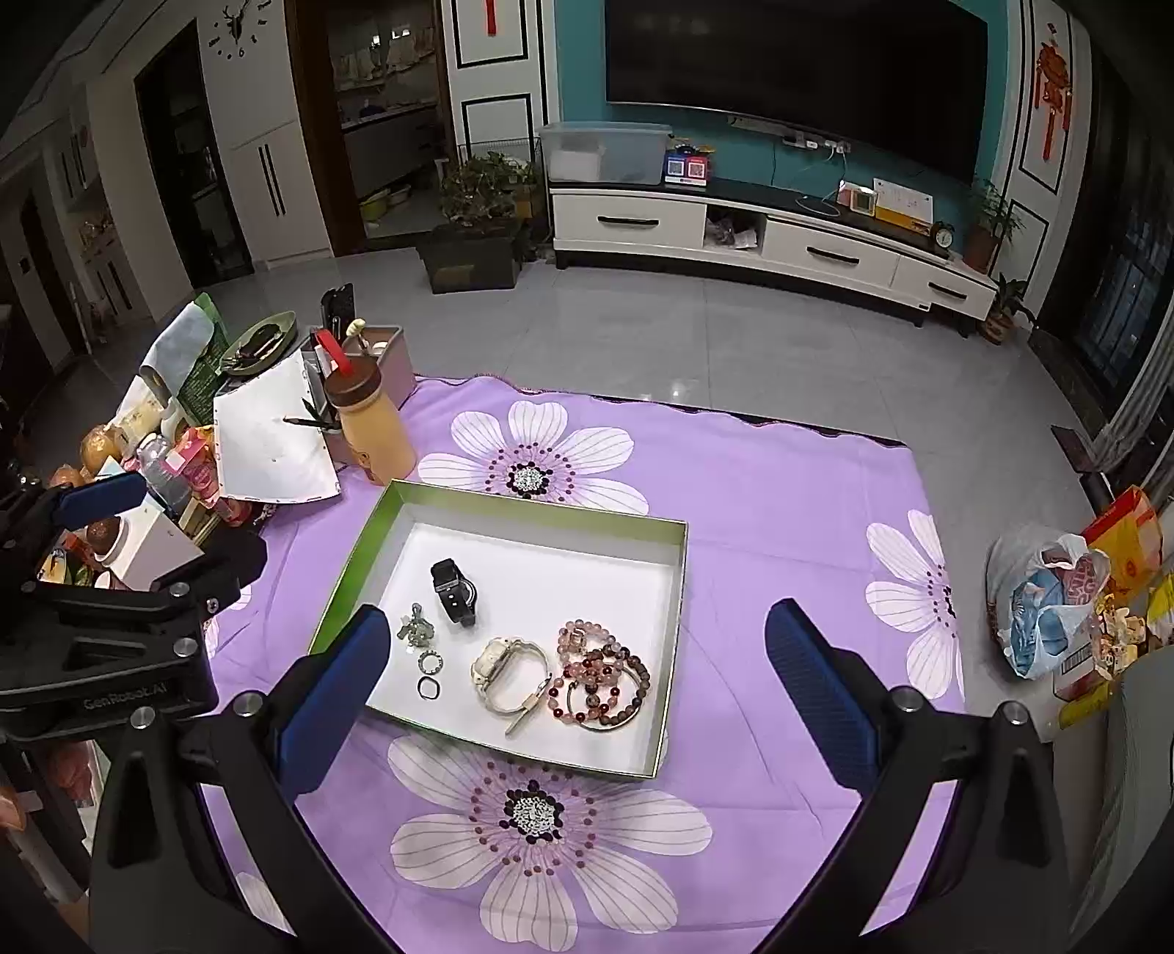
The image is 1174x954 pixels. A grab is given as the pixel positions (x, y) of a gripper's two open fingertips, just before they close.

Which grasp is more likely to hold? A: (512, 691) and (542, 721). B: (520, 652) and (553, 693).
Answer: A

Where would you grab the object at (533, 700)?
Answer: [[517, 692], [544, 718]]

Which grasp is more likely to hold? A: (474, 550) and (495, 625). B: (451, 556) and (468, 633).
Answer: B

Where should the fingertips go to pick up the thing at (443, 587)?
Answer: [[432, 602], [478, 584]]

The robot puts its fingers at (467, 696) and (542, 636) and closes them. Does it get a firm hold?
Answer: Yes

